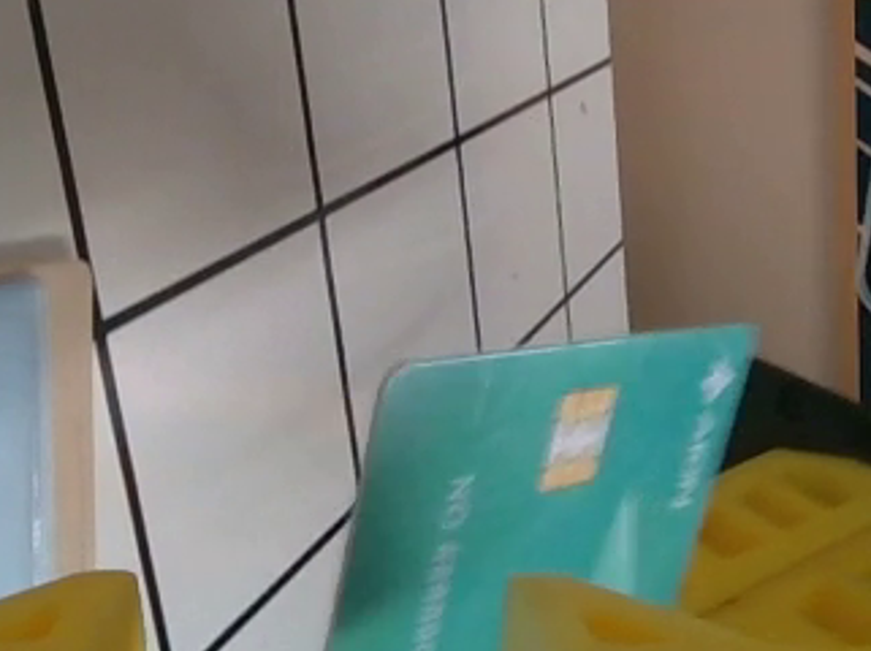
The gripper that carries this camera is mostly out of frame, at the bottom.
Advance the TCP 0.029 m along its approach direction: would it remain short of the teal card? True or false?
false
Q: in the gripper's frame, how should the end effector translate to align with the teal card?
Approximately 0.022 m right and 0.005 m up.
